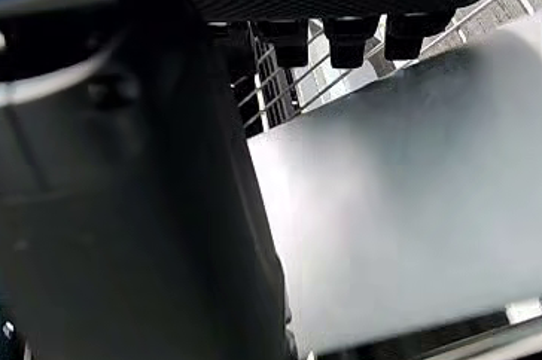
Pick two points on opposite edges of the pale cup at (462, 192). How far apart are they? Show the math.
True size: about 6.7 cm
Edge pixels: (426, 58), (494, 310)
Size in the image = sqrt((494 - 426)^2 + (310 - 58)^2) = 261 px
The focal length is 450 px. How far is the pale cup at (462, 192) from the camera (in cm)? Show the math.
Depth = focal length * true size / size in the image = 450 * 6.7 / 261 = 11.6 cm
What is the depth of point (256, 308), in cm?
6.8
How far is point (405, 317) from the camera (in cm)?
11.5
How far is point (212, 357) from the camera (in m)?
0.06
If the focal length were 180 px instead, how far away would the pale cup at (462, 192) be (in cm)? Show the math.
Depth = focal length * true size / size in the image = 180 * 6.7 / 261 = 4.6 cm
